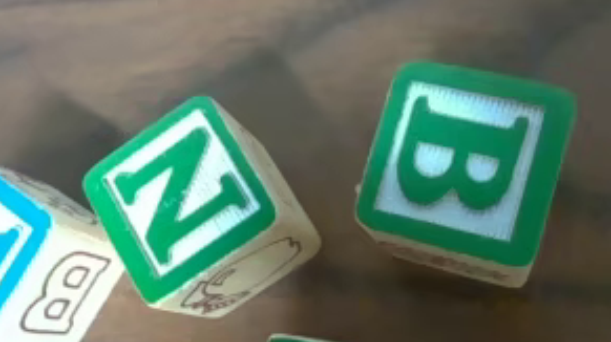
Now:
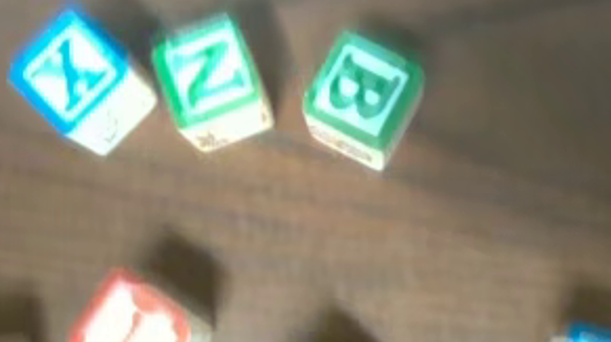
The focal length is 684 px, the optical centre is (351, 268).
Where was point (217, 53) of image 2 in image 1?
[187, 158]
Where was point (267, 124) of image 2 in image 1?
[307, 253]
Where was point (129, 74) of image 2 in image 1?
[54, 226]
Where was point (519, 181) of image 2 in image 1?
out of view
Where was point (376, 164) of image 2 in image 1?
[514, 282]
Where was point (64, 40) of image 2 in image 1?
out of view
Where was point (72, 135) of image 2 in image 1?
out of view
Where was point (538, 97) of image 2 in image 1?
out of view
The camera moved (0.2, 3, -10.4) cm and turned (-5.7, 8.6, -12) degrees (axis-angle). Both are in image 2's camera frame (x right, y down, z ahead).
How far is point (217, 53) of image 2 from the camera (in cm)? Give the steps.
Match in image 1: (187, 158)
Lens distortion: small
Corrected for the turn = (187, 158) rotated by (5.7, -8.6, 12) degrees = (105, 35)
Parallax in x = 105 − 217 = -112 px
Pixels from centre = 105 − 351 = -246 px
Depth = (focal length × move right − pixels from centre × move ahead) / parallax = (684 × 0.2 − (-246) × (-10.4)) / (-112) = (136.8 − 2558.4) / (-112) = -2421.6 / (-112) = 21.6 cm
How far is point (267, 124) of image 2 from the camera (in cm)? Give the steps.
Match in image 1: (307, 253)
Lens distortion: small
Corrected for the turn = (307, 253) rotated by (5.7, -8.6, 12) degrees = (214, 164)
Parallax in x = 214 − 267 = -53 px
Pixels from centre = 214 − 351 = -137 px
Depth = (focal length × move right − pixels from centre × move ahead) / parallax = (684 × 0.2 − (-137) × (-10.4)) / (-53) = (136.8 − 1424.8) / (-53) = -1288 / (-53) = 24.3 cm
